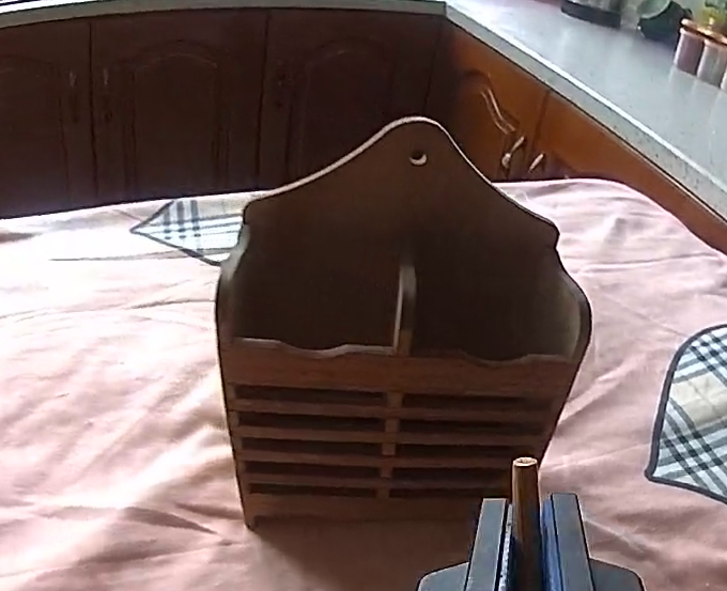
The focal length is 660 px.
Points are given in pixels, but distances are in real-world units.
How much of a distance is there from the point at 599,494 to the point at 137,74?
1184mm

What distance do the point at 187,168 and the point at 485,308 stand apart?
1185 millimetres

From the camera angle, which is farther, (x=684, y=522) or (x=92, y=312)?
(x=92, y=312)

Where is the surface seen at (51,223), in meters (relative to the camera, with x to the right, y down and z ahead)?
(-0.275, -0.065, 0.529)

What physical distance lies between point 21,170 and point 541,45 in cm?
104.7

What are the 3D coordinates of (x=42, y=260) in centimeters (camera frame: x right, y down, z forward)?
(-25.9, -3.2, 48.4)

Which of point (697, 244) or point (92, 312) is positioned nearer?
point (92, 312)

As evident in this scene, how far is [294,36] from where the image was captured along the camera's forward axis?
1.250 meters

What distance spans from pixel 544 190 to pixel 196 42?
0.851 metres

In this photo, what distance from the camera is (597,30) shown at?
1.273 meters

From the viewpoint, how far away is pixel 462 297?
0.299 m

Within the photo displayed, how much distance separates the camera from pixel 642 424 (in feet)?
1.279

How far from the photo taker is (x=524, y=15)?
4.176 feet

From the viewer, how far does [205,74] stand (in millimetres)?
1253

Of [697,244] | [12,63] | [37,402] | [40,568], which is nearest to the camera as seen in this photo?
[40,568]

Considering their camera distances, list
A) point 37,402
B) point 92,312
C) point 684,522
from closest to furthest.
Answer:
point 684,522
point 37,402
point 92,312

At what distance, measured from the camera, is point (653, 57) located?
45.18 inches

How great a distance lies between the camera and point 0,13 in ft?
3.405

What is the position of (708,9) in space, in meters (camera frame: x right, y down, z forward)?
(0.694, -0.634, 1.174)

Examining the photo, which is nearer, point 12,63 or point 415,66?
point 12,63

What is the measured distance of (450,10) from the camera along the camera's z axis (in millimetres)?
1251

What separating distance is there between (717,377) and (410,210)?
11.39 inches

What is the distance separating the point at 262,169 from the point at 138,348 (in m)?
1.051
